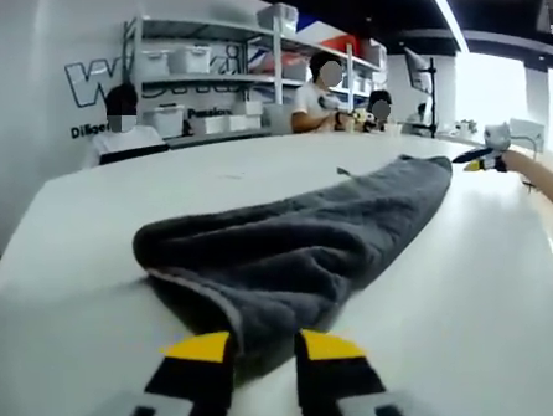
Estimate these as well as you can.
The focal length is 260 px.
Prompt: Of the point at 107,214 and the point at 428,91, which one is farther from the camera?
A. the point at 107,214
B. the point at 428,91
Response: B

Prompt: Of the point at 203,138 and the point at 310,278, which one is farther from the camera?
A. the point at 203,138
B. the point at 310,278
Response: A

Prompt: Of the point at 75,250 and the point at 189,71, which one is farther from the camera?
A. the point at 75,250
B. the point at 189,71
Response: B

Prompt: Please verify whether the lens is less than 10in from the point at 362,170.
A. No
B. Yes
Response: A

